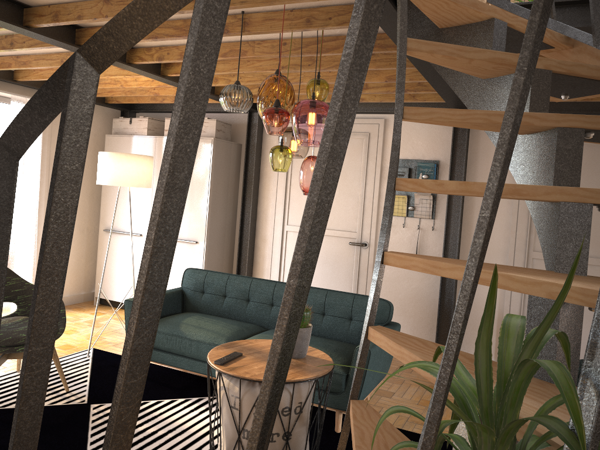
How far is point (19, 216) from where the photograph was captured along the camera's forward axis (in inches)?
207

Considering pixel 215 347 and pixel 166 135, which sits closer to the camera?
pixel 215 347

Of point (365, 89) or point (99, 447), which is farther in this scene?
point (365, 89)

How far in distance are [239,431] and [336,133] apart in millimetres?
2255

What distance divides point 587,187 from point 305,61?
2688 mm

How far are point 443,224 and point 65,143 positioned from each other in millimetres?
4574

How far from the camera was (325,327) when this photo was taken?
387 cm

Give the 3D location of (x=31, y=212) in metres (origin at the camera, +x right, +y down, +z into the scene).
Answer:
(-2.79, 0.10, 5.39)

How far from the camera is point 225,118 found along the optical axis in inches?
238

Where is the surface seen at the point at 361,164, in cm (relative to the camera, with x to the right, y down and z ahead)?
(63, -39, 532)

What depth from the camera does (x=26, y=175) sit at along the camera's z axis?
535 centimetres

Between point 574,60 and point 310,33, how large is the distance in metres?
1.58

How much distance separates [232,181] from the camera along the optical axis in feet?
19.0

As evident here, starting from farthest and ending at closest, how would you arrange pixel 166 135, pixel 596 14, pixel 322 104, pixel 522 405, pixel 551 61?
pixel 166 135 > pixel 322 104 > pixel 596 14 > pixel 551 61 > pixel 522 405

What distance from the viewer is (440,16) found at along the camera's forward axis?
1.99 m

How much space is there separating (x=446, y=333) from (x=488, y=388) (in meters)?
4.32

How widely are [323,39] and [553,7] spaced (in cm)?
139

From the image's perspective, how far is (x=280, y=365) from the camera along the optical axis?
63 centimetres

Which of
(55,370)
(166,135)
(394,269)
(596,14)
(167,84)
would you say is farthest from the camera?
(166,135)

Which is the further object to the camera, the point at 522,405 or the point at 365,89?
the point at 365,89

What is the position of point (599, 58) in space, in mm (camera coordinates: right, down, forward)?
(1236, -596, 2141)

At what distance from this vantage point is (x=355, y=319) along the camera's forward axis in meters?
3.80

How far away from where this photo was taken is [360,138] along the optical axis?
5.33 m
